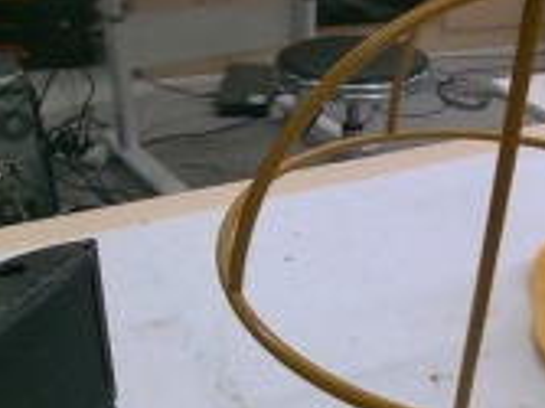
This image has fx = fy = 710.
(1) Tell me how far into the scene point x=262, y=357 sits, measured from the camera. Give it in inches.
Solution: The depth is 16.9 inches.
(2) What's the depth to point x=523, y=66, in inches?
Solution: Close to 6.9 inches.
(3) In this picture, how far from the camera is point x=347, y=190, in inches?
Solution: 24.2 inches from the camera.
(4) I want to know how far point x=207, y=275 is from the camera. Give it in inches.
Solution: It's roughly 20.0 inches from the lens.
